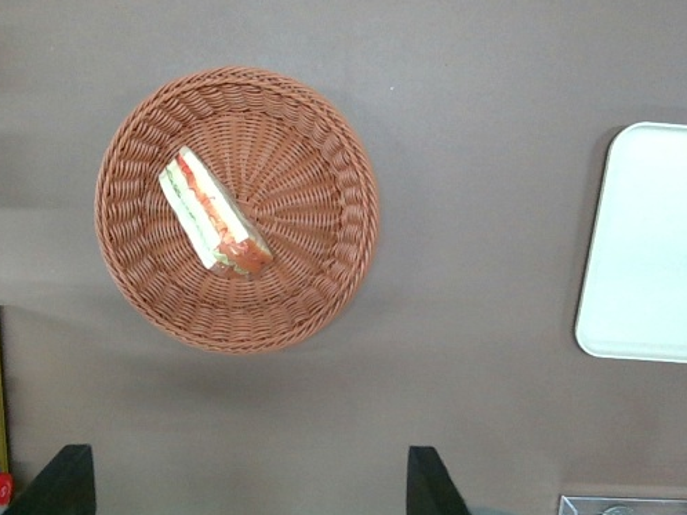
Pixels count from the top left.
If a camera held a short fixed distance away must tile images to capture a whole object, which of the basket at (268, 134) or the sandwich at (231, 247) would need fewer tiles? the sandwich
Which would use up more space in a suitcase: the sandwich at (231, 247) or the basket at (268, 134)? the basket
